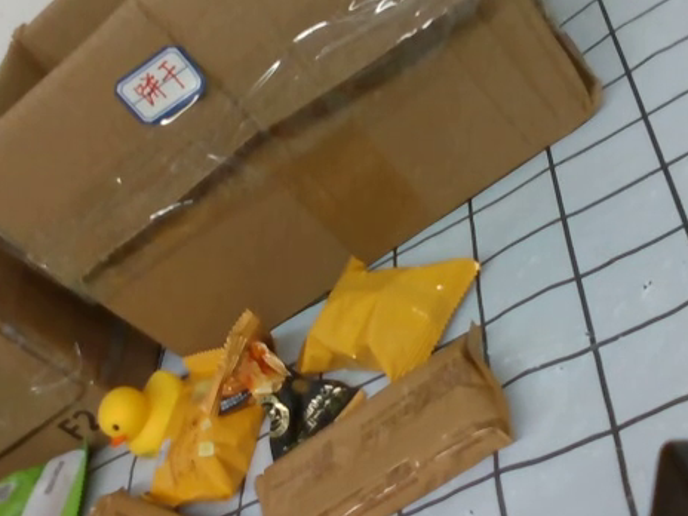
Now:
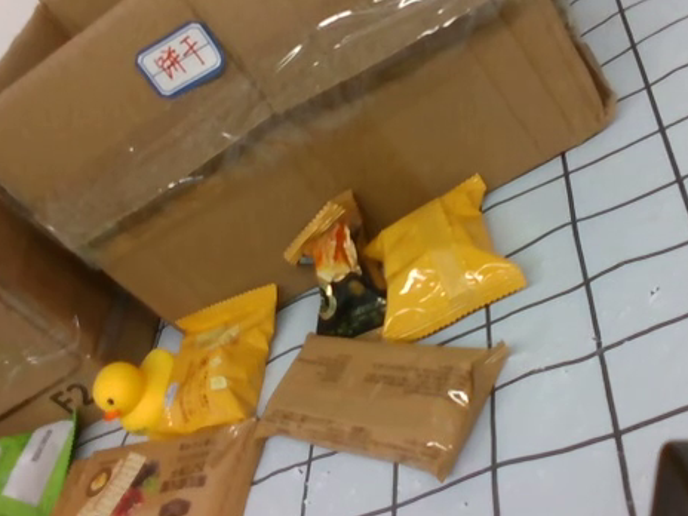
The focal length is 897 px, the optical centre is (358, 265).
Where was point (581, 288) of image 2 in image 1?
[573, 284]
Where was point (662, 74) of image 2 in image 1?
[642, 59]
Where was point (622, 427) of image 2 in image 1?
[619, 423]
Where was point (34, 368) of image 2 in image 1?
[39, 397]
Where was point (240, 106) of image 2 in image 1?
[221, 126]
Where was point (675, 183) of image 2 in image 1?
[660, 170]
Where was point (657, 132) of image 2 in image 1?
[640, 119]
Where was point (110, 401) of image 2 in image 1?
[115, 426]
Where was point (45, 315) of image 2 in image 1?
[46, 346]
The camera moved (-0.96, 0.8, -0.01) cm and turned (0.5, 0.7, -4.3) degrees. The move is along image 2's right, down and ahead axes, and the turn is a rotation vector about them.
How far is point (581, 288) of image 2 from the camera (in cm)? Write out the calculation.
In image 1: (573, 284)
Lens distortion: small
Corrected for the turn = (573, 284) rotated by (-0.5, -0.7, 4.3) degrees = (559, 307)
Parallax in x = 559 − 581 = -22 px
Pixels from centre = 559 − 358 = 201 px
Depth = (focal length × move right − pixels from centre × move ahead) / parallax = (897 × (-0.96) − 201 × (-0.01)) / (-22) = (-861.12 − (-2.01)) / (-22) = -859.11 / (-22) = 39.1 cm
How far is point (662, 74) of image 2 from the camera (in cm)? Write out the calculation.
In image 1: (642, 59)
Lens distortion: small
Corrected for the turn = (642, 59) rotated by (-0.5, -0.7, 4.3) degrees = (644, 89)
Parallax in x = 644 − 662 = -18 px
Pixels from centre = 644 − 358 = 286 px
Depth = (focal length × move right − pixels from centre × move ahead) / parallax = (897 × (-0.96) − 286 × (-0.01)) / (-18) = (-861.12 − (-2.86)) / (-18) = -858.26 / (-18) = 47.7 cm
